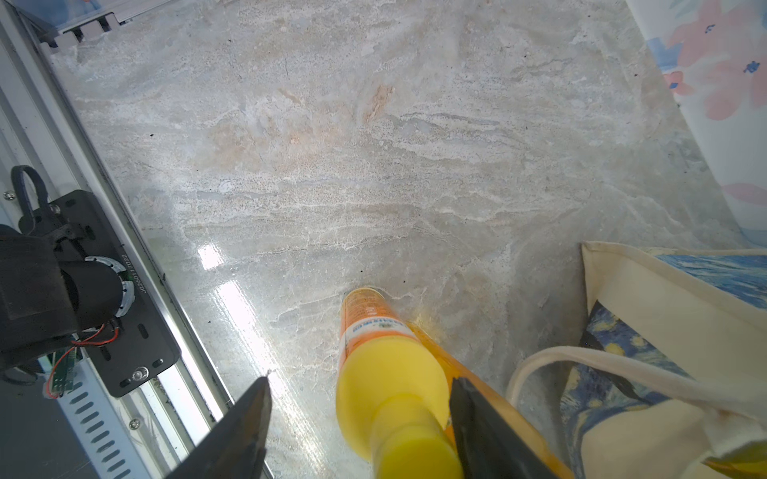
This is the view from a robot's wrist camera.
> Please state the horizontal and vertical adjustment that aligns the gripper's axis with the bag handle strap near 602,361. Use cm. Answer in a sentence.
It's 19.1 cm to the right and 9.2 cm down.
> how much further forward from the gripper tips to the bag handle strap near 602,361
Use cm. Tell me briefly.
The bag handle strap near 602,361: 9.3 cm.
